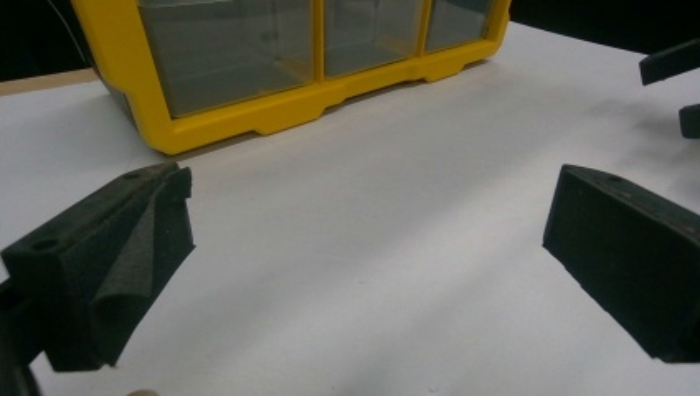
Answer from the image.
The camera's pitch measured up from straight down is 51°.
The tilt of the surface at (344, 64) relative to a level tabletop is 89°.
